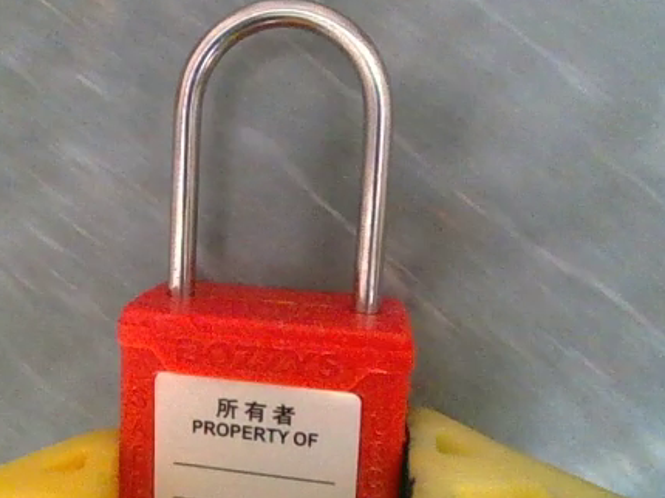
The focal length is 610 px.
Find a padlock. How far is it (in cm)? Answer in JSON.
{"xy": [265, 396], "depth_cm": 7.7}
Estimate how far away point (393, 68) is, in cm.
8.9
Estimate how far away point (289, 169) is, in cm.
9.3
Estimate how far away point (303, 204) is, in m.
0.094
